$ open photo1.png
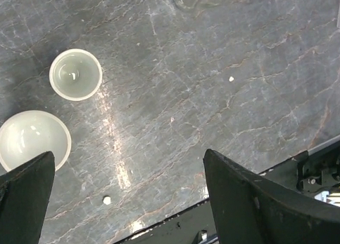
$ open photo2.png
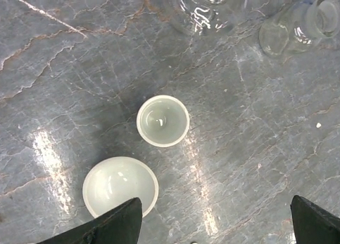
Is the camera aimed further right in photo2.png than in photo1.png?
no
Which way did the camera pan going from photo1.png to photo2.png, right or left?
left
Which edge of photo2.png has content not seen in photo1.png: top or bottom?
top
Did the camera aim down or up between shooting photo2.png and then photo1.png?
down
